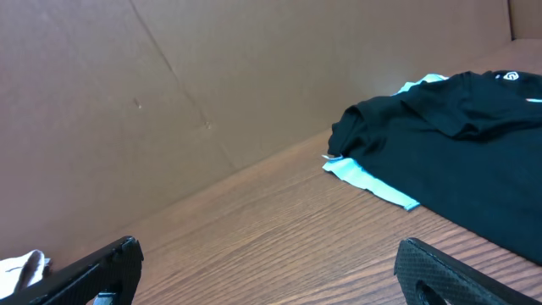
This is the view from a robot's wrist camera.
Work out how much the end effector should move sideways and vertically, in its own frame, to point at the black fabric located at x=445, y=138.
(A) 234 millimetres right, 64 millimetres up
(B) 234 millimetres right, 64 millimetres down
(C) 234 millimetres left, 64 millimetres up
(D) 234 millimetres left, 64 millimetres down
B
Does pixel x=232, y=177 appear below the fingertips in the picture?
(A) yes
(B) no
B
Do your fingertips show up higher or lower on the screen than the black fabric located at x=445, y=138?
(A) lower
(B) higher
A
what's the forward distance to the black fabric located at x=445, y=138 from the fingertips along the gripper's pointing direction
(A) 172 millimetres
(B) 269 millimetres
B
